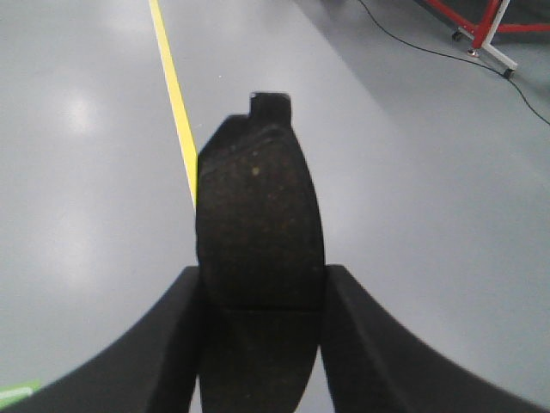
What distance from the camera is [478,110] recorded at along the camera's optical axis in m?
2.226

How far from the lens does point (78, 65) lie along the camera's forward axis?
217.3 cm

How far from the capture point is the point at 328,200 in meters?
1.614

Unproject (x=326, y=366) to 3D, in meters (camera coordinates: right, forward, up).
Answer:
(0.017, 0.119, -0.050)

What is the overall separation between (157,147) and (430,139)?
1.241m

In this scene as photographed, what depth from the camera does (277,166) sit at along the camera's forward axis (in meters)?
0.118

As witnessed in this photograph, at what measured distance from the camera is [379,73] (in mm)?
2433

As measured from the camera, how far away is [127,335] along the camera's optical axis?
91 millimetres

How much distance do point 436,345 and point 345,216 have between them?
0.524 meters

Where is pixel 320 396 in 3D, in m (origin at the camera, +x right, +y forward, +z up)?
(0.137, 1.067, -0.524)

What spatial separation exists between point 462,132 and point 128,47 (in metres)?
1.815

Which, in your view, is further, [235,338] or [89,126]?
[89,126]

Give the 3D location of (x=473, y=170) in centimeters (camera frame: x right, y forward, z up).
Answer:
(90.0, 184.4, 7.2)

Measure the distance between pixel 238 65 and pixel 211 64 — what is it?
0.146 m

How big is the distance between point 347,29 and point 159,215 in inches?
80.46

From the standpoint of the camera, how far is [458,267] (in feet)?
4.717

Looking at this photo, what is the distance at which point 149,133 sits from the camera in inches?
70.80

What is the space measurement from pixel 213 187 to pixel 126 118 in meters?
1.870

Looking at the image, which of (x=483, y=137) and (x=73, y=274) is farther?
(x=483, y=137)

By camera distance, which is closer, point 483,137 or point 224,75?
point 483,137

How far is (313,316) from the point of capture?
5.05 inches

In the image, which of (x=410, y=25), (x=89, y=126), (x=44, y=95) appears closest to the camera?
(x=89, y=126)

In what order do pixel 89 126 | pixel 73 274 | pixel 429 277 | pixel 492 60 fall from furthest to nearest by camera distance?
1. pixel 492 60
2. pixel 89 126
3. pixel 429 277
4. pixel 73 274
